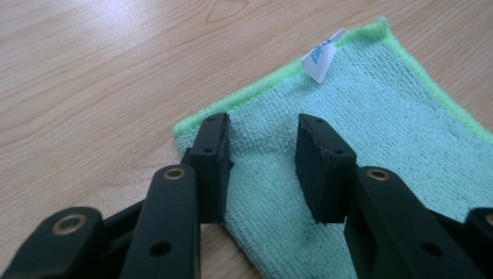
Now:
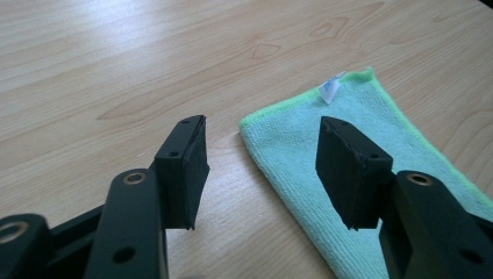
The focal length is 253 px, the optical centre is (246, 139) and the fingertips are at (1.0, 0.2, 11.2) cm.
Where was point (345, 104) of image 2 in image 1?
[347, 79]
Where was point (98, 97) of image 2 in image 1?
out of view
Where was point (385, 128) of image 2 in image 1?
[411, 111]
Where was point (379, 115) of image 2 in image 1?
[401, 91]
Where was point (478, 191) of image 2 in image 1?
out of view
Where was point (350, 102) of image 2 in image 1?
[354, 76]
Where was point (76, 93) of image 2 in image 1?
out of view
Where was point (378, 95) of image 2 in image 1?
[398, 61]
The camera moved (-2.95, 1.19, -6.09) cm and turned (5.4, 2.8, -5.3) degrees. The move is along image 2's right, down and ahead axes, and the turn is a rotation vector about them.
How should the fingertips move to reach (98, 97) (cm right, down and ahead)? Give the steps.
Same point in image 1: out of view, so can't triangulate
Estimated depth ~ 16.8 cm
Right of the camera = (x - centre x) * depth / focal length = (98 - 246) * 16.8 / 253 = -9.8 cm
Down from the camera = (y - centre y) * depth / focal length = (97 - 139) * 16.8 / 253 = -2.8 cm
From the fingertips = (right, down, depth) - fingertips = (-9.8, -2.8, 16.8) - (1.0, 0.2, 11.2) = (-10.8, -3.0, 5.6) cm
Between the fingers? no
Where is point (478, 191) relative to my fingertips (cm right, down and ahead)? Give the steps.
Same point in image 1: out of view, so can't triangulate
Estimated depth ~ 17.3 cm
Right of the camera = (x - centre x) * depth / focal length = (478 - 246) * 17.3 / 253 = 15.9 cm
Down from the camera = (y - centre y) * depth / focal length = (191 - 139) * 17.3 / 253 = 3.6 cm
From the fingertips = (right, down, depth) - fingertips = (15.9, 3.6, 17.3) - (1.0, 0.2, 11.2) = (14.9, 3.4, 6.1) cm
Between the fingers? no
